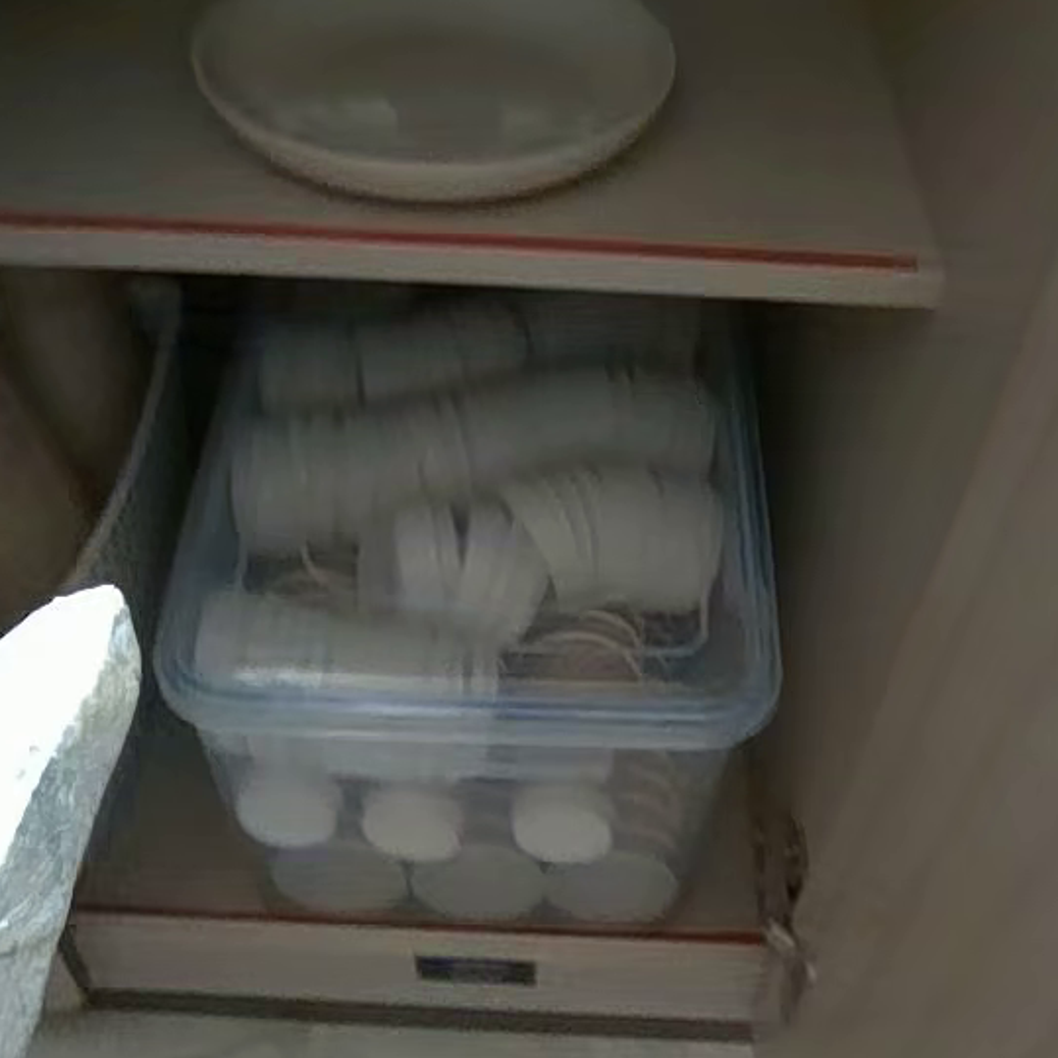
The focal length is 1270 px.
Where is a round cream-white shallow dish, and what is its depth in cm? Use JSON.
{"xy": [432, 81], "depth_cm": 57.9}
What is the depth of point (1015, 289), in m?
0.406
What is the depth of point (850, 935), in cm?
58.1
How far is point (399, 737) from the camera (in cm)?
60.9
